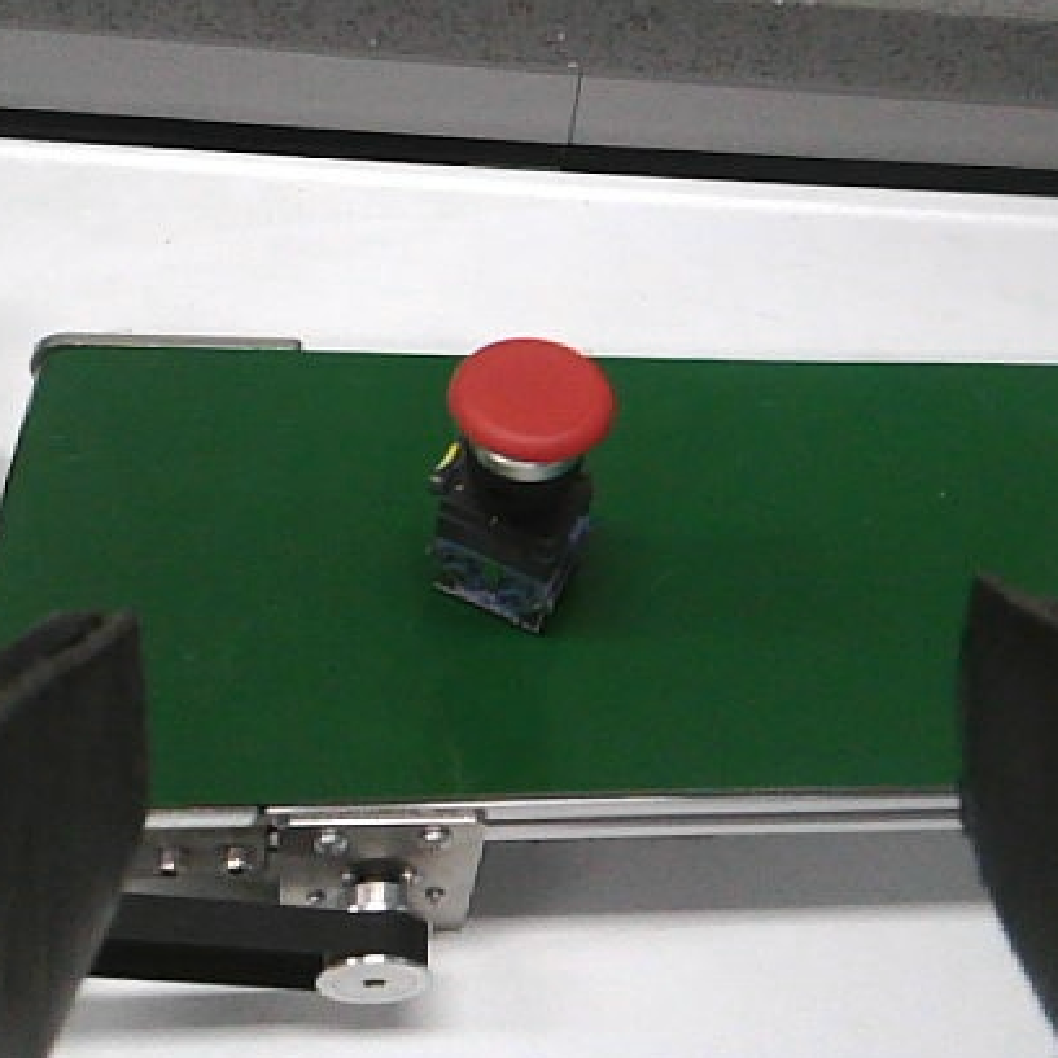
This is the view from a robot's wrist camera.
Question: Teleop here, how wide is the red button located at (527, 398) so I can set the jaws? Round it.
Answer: ~4 centimetres.

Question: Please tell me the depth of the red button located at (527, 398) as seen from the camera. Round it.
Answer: ~29 centimetres.

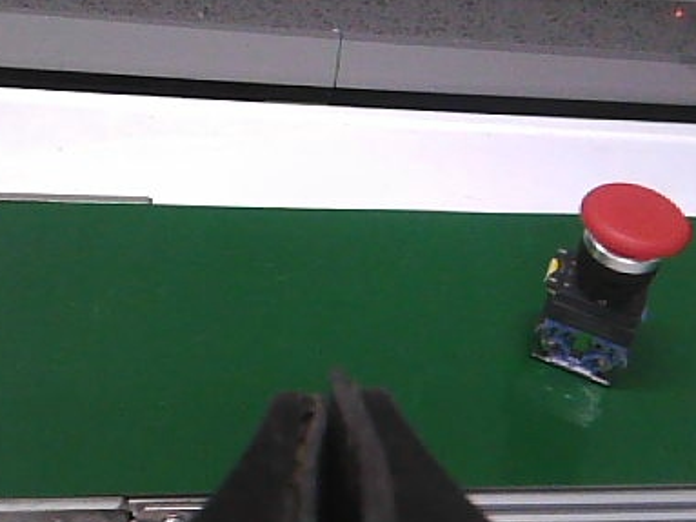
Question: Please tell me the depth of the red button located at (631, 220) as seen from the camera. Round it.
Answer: ~32 centimetres.

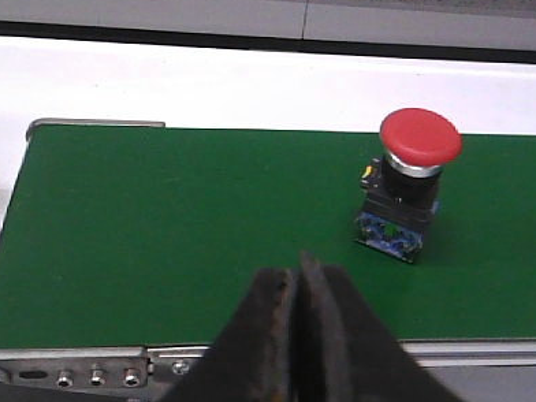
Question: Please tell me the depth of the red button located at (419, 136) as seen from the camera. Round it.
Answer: ~32 centimetres.

